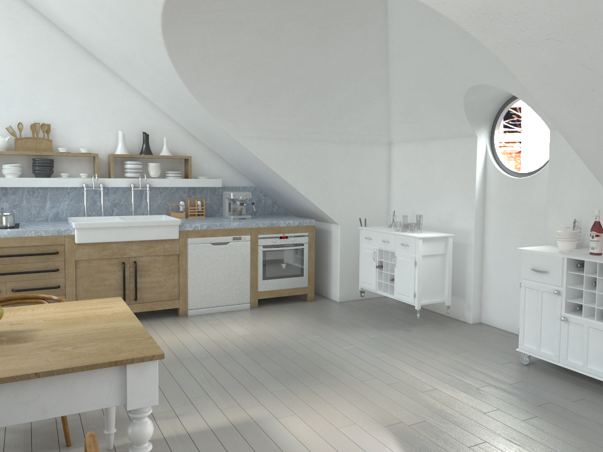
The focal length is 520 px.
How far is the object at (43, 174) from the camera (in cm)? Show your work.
Endpoints: (32, 173), (53, 172)
Actual size: about 21.9 cm
Size in the image = sqrt((53 - 32)^2 + (173 - 172)^2) = 21 px
Depth = focal length * actual size / size in the image = 520 * 21.9 / 21 = 542.3 cm
